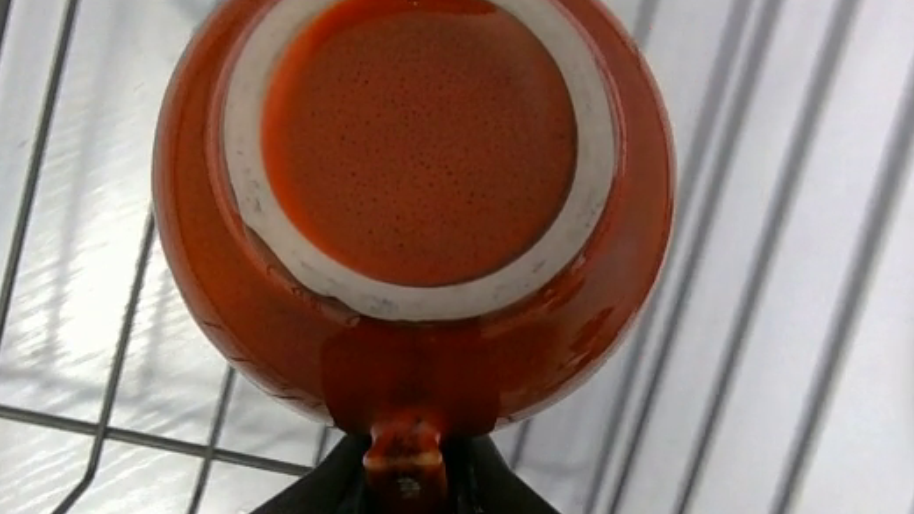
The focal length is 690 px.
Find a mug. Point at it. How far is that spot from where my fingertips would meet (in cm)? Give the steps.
Where the fingertips would meet: pixel (422, 425), depth ≈ 14.9 cm
Mug: pixel (414, 162), depth ≈ 8.8 cm
Forward = object depth - fingertip depth = 8.8 - 14.9 = -6.1 cm
Right of the fingertips ≈ 0.1 cm
Down from the fingertips ≈ -4.1 cm
Total distance = √(forward² + right² + down²) = √((-6.1)² + 0.1² + (-4.1)²) = 7.4 cm
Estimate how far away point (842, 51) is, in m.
0.25
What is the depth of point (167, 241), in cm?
9.5
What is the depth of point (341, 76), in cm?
8.8
